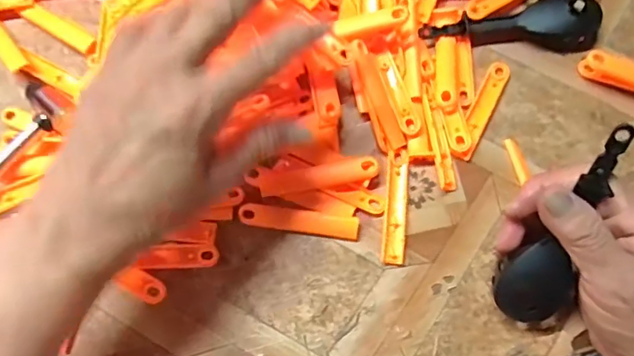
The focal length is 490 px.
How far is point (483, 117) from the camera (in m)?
0.33
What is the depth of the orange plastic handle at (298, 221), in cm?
30.9
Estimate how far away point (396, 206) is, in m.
0.31
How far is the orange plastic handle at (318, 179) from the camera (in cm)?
31.2
